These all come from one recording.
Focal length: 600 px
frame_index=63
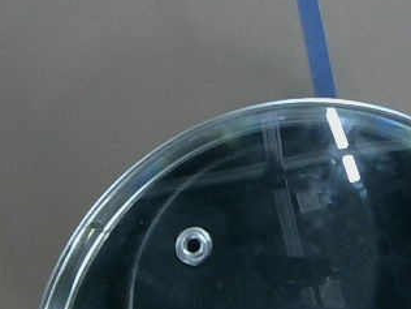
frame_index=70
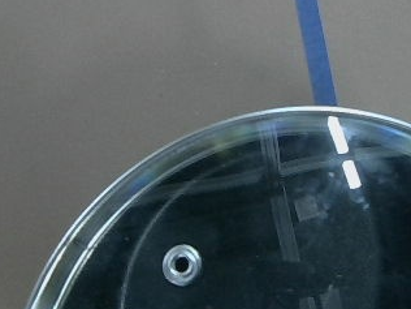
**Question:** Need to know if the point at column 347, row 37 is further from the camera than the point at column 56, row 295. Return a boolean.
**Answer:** true

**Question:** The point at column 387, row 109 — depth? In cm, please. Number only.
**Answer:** 26.5

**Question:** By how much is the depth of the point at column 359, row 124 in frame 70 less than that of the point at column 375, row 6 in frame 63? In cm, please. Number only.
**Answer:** 6.0

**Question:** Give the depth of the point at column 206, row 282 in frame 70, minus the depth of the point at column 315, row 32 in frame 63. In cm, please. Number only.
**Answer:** -4.4

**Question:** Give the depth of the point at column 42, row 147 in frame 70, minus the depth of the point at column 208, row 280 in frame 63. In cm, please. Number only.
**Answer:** 4.1

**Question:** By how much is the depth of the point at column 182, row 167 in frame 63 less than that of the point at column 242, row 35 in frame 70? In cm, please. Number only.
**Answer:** 4.5

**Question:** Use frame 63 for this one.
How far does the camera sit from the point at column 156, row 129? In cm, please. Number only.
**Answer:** 28.4

